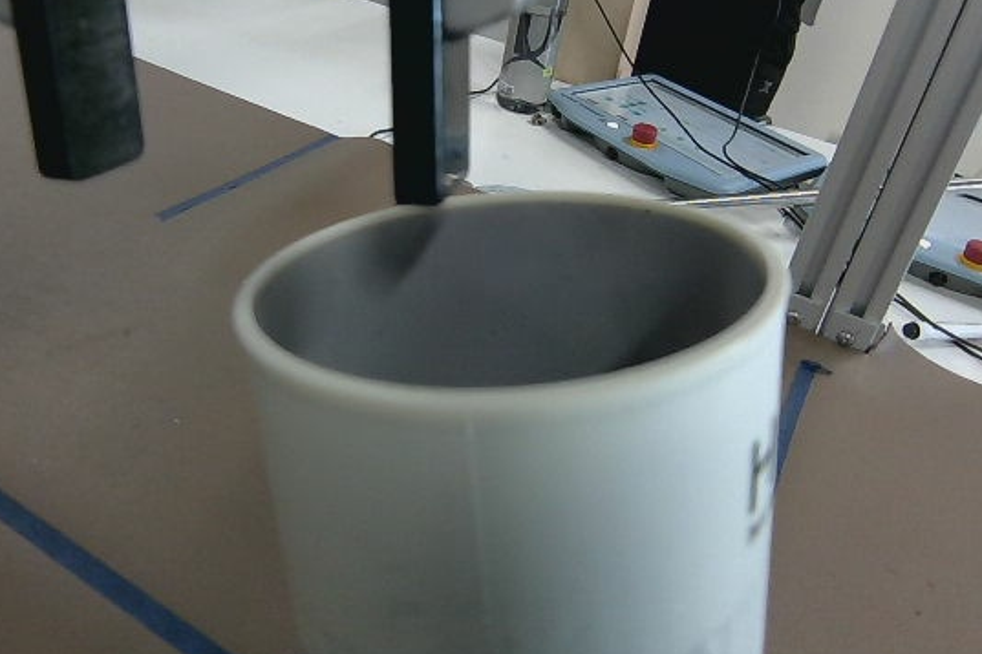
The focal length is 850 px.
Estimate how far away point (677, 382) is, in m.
0.11
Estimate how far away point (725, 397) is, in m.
0.11
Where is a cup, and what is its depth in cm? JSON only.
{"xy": [567, 362], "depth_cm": 15.6}
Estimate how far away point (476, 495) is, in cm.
10.9
